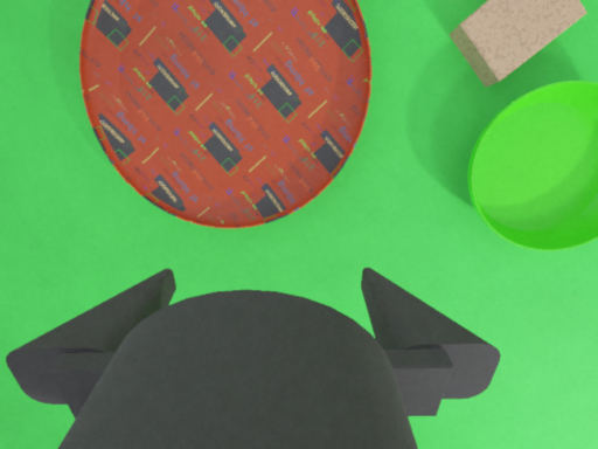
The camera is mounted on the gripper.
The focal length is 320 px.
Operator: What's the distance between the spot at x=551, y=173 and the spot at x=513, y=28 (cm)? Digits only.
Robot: 9.3
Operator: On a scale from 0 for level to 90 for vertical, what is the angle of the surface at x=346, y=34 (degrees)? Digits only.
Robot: 24
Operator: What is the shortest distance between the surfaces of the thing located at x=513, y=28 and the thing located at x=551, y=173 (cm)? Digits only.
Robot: 1.4
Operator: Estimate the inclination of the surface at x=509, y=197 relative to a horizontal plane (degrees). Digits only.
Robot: 0
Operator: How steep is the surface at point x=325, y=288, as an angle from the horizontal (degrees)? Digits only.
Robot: 0
